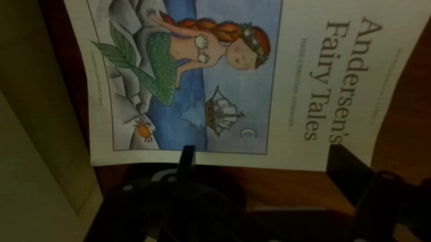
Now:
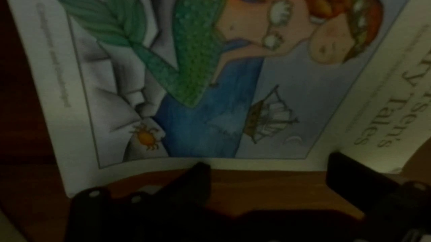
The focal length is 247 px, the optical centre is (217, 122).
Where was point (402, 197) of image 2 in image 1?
on the gripper
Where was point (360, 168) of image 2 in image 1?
on the gripper
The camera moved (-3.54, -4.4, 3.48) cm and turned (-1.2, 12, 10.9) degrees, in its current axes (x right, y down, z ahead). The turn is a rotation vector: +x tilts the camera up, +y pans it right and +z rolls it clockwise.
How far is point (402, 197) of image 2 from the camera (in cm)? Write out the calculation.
Match in image 1: it moves with the camera, so can't triangulate
Depth by eye ≈ 9.3 cm
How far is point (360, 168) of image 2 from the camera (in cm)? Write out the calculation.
Match in image 1: it moves with the camera, so can't triangulate
Depth by eye ≈ 12.8 cm
